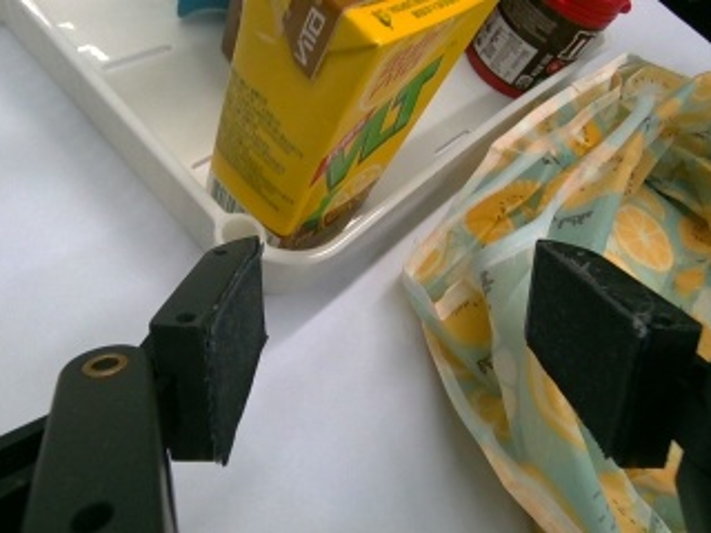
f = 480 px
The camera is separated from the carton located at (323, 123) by 0.134m.
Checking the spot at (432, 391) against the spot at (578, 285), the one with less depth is the spot at (578, 285).
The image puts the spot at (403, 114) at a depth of 0.170m.
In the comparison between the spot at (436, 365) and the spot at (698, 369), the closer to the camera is the spot at (698, 369).
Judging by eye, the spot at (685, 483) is 0.070m from the camera.
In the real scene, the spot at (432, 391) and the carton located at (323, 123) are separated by 0.119m, point to point.
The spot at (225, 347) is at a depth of 0.077m.
